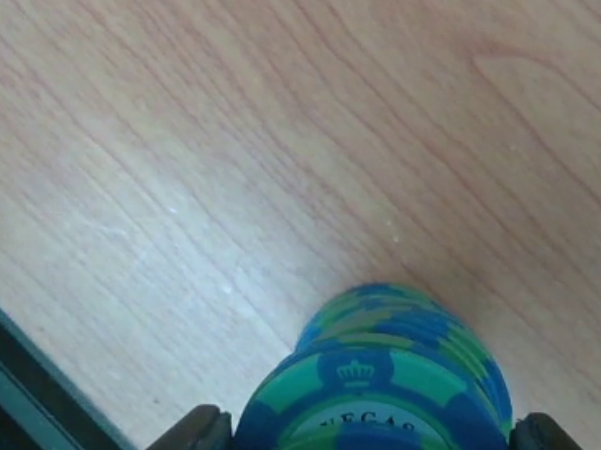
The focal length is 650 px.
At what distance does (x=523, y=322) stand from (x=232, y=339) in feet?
0.227

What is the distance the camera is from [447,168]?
0.472 feet

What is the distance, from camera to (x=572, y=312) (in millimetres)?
143

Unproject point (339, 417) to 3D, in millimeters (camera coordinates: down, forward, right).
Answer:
(24, 82, 5)

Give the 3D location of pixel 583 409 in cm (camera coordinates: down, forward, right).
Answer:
(4.3, 14.5, 6.6)

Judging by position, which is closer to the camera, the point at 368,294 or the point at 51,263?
the point at 368,294

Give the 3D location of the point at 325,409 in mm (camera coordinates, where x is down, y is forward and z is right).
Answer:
(24, 86, 4)

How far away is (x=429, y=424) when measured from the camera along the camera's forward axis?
80 mm

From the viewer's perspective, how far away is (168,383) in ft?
0.532

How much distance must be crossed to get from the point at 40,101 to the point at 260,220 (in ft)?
0.197

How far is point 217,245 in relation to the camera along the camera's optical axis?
156 mm

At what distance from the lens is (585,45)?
135 mm

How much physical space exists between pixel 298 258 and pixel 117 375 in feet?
0.179

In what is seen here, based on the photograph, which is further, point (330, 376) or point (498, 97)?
point (498, 97)

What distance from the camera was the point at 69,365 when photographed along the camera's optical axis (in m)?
0.166

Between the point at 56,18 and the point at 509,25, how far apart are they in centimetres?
10.5

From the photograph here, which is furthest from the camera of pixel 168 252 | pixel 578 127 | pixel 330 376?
pixel 168 252

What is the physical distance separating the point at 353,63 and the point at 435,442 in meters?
0.092

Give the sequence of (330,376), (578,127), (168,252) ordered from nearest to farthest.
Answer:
(330,376)
(578,127)
(168,252)

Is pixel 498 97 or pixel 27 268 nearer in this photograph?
pixel 498 97

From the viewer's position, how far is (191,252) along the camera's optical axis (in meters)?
0.157

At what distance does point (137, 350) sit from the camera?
163 mm

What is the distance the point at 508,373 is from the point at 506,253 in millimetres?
29
